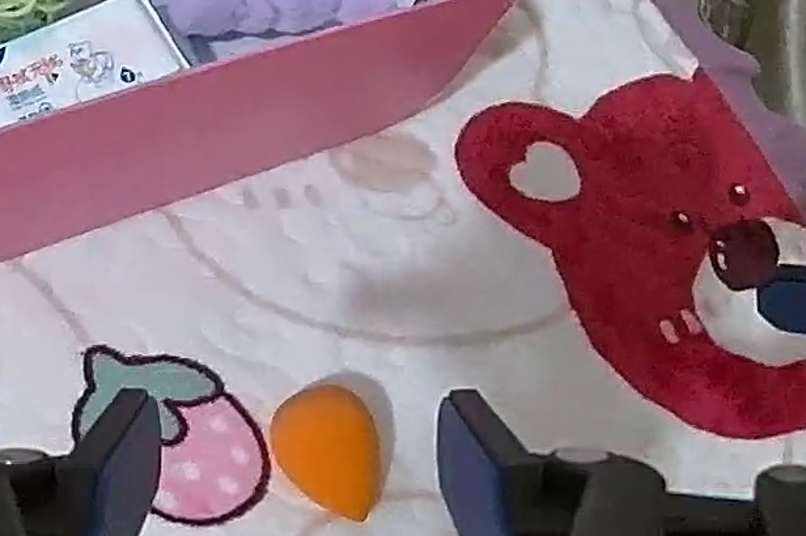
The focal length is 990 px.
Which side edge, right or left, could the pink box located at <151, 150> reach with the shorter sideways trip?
left
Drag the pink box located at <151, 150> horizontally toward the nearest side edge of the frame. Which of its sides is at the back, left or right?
right
